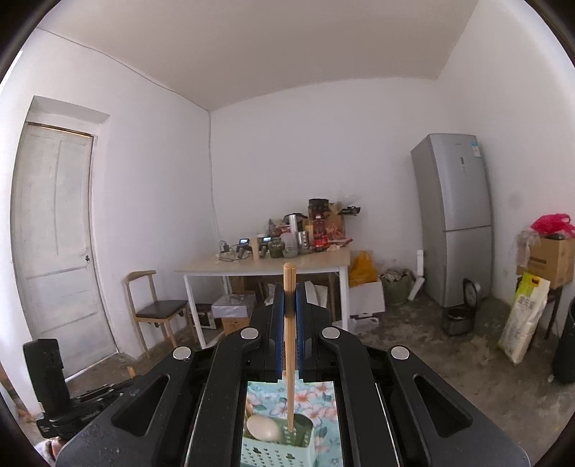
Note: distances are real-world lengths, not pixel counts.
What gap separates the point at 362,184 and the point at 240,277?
5.152 feet

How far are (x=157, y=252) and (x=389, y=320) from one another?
2.180 metres

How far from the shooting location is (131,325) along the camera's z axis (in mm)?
1335

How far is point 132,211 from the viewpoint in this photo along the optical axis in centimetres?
154.1

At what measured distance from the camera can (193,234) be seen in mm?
2300

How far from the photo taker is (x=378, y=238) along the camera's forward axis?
2210 millimetres

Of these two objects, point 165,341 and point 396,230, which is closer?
point 165,341

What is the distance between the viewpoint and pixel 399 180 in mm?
2132

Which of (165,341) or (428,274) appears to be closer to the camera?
(165,341)

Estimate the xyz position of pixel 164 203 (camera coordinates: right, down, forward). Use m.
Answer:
(-1.289, -0.322, 1.930)

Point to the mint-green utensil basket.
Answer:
[277,451]

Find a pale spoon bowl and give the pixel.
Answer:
(262,428)

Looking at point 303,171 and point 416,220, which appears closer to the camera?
point 416,220

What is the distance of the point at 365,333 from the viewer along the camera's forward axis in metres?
1.576

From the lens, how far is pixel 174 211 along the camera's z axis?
6.731 feet

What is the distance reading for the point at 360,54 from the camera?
1727 mm

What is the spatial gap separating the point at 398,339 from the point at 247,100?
3199 millimetres

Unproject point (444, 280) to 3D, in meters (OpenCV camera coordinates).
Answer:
(1.341, 0.402, 1.614)

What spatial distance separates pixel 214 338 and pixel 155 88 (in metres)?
2.672
